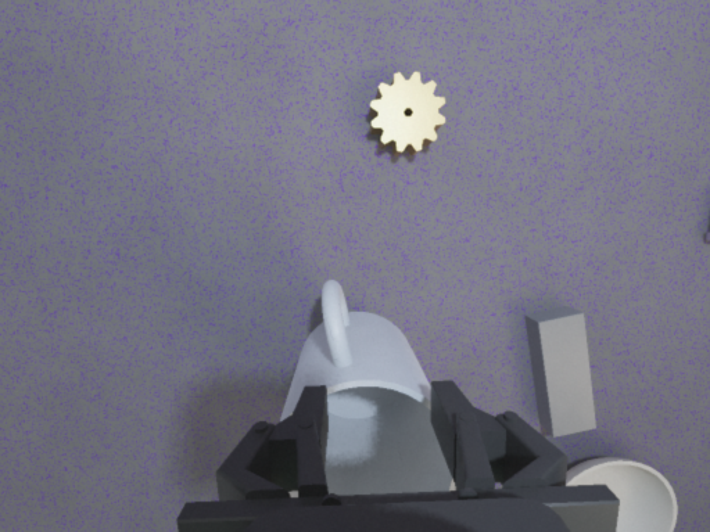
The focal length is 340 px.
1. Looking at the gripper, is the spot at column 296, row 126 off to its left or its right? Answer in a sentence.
The side of the gripper that the spot at column 296, row 126 is on is the left.
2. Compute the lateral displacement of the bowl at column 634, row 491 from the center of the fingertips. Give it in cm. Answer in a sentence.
Centering the tool tip on the bowl calls for a sideways translation of 22.3 cm right.
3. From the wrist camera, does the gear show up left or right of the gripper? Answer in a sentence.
Aligning the TCP with the gear requires a shift to the right.
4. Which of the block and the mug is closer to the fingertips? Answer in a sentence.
Checking the mug against the block, the one nearer my gripper is the mug.
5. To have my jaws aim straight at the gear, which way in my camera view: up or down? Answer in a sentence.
To point straight at the gear, the robot's hand shifts in its camera picture up.
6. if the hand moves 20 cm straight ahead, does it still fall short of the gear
nope
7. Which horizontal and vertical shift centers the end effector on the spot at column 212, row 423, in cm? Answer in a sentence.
Relative to where the gripper currently aims, the spot at column 212, row 423 lies 12.0 cm left and 8.5 cm down.
